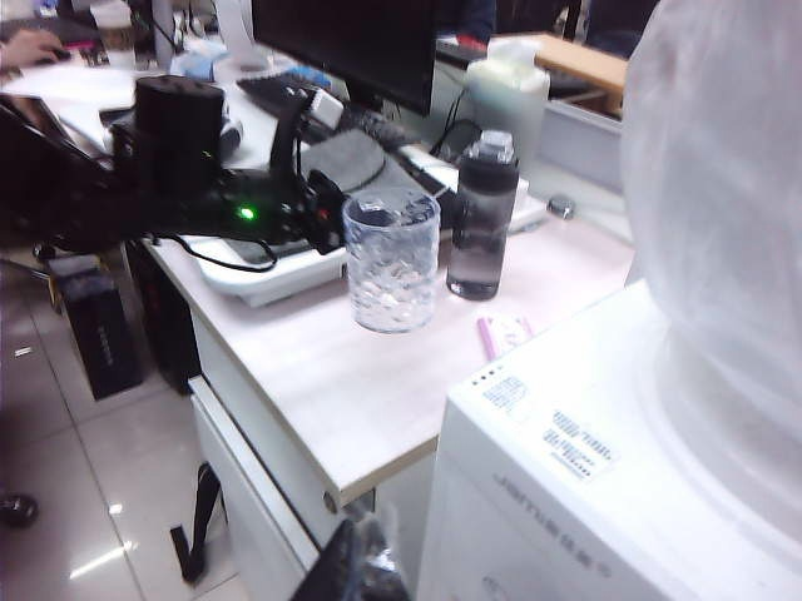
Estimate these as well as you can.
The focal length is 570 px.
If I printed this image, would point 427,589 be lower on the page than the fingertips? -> yep
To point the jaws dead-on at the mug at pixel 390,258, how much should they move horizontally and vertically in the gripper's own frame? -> 1.3 centimetres left and 13.7 centimetres down
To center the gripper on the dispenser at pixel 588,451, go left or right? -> right
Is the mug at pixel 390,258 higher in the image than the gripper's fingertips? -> yep
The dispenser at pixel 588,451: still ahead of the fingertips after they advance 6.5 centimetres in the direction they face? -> yep
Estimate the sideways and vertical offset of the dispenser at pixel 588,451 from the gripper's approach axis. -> 9.3 centimetres right and 12.4 centimetres down
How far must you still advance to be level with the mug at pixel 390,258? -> 35.7 centimetres
